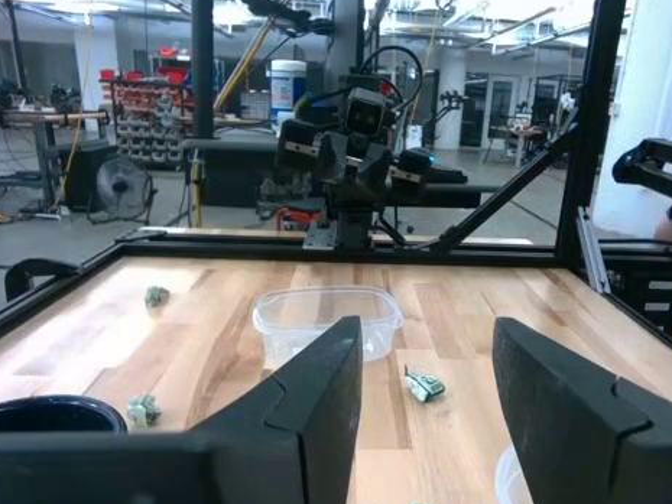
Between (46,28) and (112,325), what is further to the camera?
(46,28)

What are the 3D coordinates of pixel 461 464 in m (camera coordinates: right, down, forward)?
(0.103, 0.174, 0.371)

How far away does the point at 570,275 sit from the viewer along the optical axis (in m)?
0.758

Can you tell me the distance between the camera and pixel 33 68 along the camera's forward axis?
440.3cm

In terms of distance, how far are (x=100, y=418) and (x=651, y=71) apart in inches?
150.57

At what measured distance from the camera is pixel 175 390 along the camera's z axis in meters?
0.457

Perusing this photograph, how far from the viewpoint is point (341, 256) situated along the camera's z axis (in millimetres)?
800

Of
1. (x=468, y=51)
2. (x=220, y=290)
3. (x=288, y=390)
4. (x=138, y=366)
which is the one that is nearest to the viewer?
(x=288, y=390)

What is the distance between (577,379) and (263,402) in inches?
1.90

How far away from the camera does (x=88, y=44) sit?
4395mm

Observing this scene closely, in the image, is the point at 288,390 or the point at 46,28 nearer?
the point at 288,390

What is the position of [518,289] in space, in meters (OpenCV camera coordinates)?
(0.283, 0.058, 0.700)

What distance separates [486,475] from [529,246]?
0.564m

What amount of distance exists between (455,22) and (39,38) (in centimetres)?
366.6

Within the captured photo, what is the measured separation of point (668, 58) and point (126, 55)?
4.442 m

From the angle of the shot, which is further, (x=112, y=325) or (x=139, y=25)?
(x=139, y=25)

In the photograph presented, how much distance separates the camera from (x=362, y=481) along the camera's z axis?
0.361 meters

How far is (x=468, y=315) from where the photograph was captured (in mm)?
611

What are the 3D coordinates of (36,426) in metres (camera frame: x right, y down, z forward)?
(-0.170, 0.100, 0.285)

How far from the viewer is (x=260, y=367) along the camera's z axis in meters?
0.492

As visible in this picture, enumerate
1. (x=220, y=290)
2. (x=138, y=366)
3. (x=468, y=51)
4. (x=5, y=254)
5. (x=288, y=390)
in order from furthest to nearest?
(x=468, y=51), (x=5, y=254), (x=220, y=290), (x=138, y=366), (x=288, y=390)

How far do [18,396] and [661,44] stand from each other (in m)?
3.861

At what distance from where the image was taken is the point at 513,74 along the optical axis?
4.287 m
